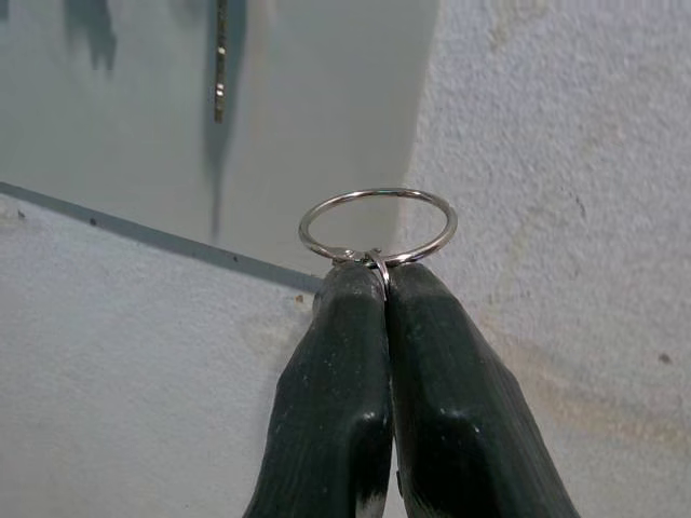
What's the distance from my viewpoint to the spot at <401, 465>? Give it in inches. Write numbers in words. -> Three inches.
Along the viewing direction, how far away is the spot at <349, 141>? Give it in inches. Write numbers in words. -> Six inches.
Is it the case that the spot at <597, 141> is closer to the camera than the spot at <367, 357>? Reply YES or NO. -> NO.
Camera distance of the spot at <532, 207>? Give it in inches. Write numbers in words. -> Six inches.
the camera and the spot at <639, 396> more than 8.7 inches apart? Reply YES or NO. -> NO.
